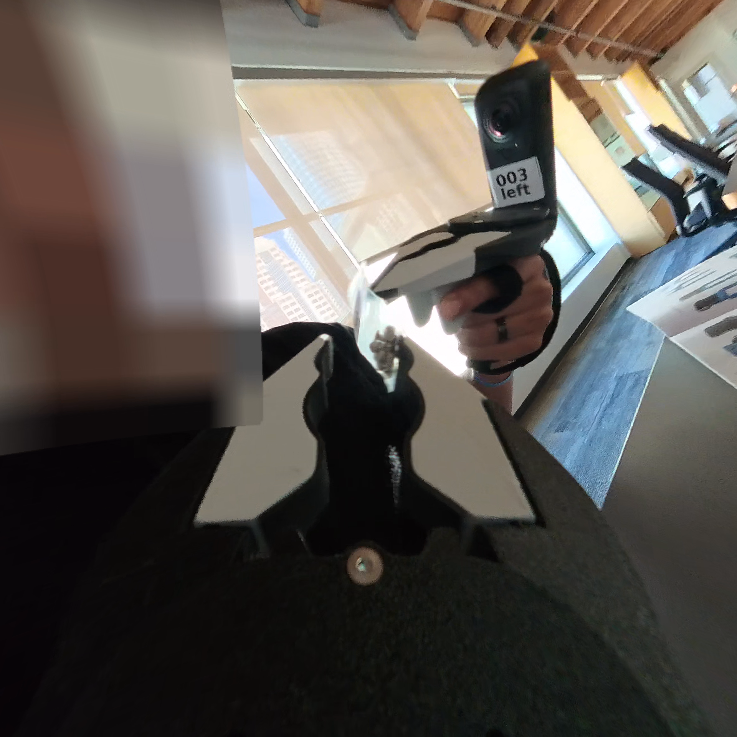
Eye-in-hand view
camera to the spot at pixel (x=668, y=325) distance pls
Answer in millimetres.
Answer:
About 316 mm
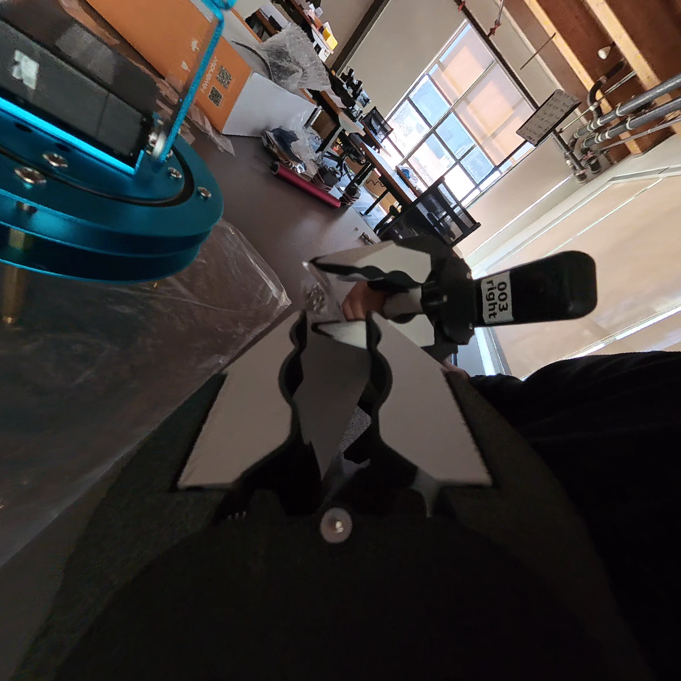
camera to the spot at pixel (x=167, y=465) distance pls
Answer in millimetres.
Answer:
About 65 mm
